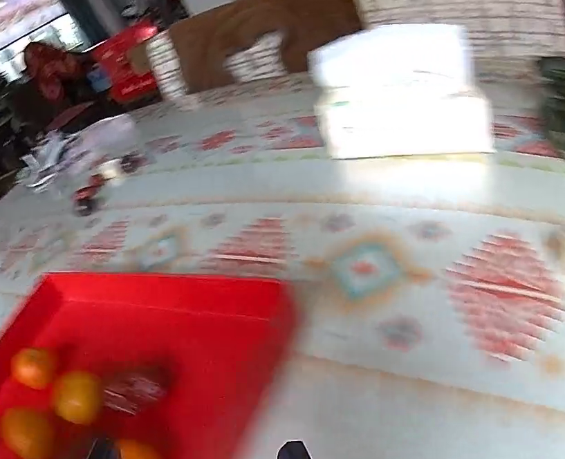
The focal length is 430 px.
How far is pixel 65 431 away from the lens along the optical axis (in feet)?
0.732

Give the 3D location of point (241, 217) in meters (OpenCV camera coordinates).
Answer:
(-0.034, -0.010, 0.360)

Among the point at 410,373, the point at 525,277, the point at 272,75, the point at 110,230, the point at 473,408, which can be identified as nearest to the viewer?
the point at 473,408

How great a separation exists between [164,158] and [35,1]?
6.257m

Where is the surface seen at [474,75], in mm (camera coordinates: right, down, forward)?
(251, -210, 487)

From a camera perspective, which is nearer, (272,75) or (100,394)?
(100,394)

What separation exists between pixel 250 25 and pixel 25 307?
75.0 cm

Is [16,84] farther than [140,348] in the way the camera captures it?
Yes

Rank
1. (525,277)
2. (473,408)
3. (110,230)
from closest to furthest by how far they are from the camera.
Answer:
(473,408)
(525,277)
(110,230)

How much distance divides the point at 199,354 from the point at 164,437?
0.057m

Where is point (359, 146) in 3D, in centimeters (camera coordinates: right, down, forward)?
(6.8, -7.4, 36.6)

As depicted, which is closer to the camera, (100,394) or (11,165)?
(100,394)

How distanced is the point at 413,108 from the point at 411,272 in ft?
0.493

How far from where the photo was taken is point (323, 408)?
19.7 cm

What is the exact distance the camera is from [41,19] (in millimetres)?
4858

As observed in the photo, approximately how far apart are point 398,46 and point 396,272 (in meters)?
0.205

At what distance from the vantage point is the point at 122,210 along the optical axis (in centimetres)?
45.8

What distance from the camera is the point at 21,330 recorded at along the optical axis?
29.8 centimetres

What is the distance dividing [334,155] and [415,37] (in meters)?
0.139

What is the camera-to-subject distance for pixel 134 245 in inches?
15.05

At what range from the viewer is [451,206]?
0.296m

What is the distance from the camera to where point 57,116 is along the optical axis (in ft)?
10.590

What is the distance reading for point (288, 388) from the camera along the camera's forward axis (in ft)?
0.699
